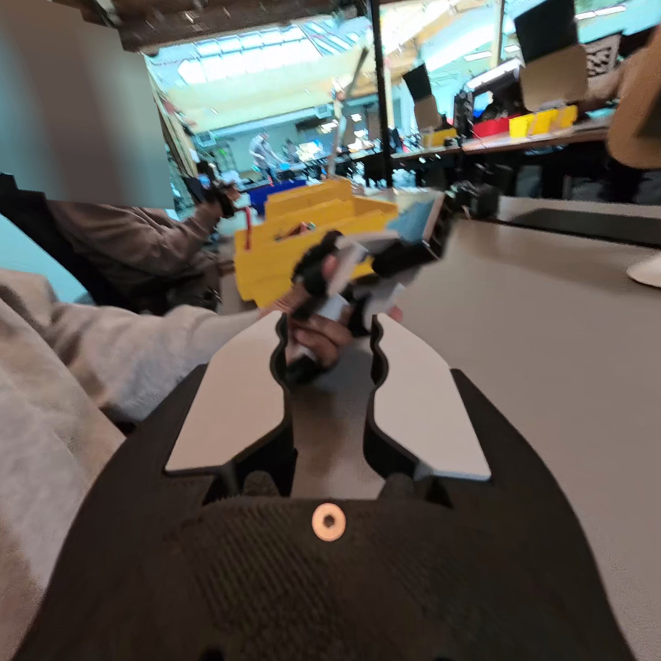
Give the depth of the surface at [614, 70] relative to the camera. Reply in plain English.
Relative to the camera, the surface at [614, 70] sits at a depth of 1.752 meters.
whether the surface at [9, 530] is farther from the viewer than the surface at [464, 267]
Return a boolean.
false
Say how far the surface at [475, 367] is from the surface at [132, 408]. Reply in plain English.
The estimated distance from the surface at [132, 408] to the surface at [475, 367] is 0.347 meters.
How much distance separates the camera from the surface at [449, 279]? Reply in plain English.
From where the picture was taken, the surface at [449, 279] is about 0.427 meters away.
